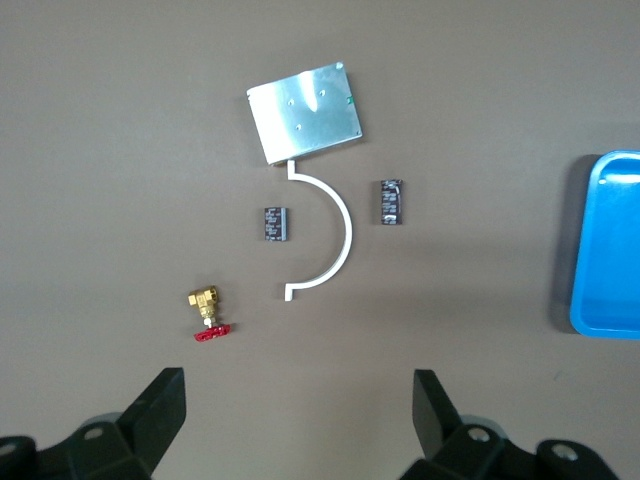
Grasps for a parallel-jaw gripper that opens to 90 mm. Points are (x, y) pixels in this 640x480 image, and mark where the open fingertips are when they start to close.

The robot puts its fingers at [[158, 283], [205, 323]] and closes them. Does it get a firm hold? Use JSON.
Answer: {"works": false, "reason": "finger_hits_object"}

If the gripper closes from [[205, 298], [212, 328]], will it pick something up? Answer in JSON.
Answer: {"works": false, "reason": "too_narrow"}

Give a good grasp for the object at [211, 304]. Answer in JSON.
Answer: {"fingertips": [[195, 314], [223, 308]]}

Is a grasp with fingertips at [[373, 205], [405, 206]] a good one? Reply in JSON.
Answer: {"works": true}

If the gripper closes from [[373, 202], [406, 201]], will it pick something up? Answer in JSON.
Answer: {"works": true}

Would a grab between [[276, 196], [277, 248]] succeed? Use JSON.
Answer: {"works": true}

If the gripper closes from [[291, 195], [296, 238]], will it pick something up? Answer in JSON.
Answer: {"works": false, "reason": "slips"}

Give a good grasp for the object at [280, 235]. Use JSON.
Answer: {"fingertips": [[260, 222], [293, 222]]}

